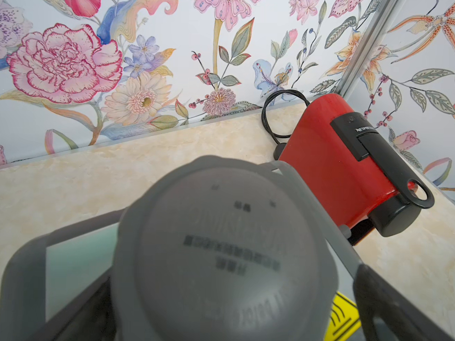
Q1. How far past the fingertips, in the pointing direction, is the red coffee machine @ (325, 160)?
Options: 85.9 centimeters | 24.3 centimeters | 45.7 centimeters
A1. 24.3 centimeters

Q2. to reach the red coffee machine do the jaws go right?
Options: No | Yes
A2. Yes

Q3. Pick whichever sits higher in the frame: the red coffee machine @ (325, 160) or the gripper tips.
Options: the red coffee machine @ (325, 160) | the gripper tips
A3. the red coffee machine @ (325, 160)

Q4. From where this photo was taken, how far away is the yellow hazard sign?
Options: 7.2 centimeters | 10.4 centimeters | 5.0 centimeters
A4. 10.4 centimeters

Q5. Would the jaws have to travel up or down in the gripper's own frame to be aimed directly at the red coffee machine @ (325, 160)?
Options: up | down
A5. down

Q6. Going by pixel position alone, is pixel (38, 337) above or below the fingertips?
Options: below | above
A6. below

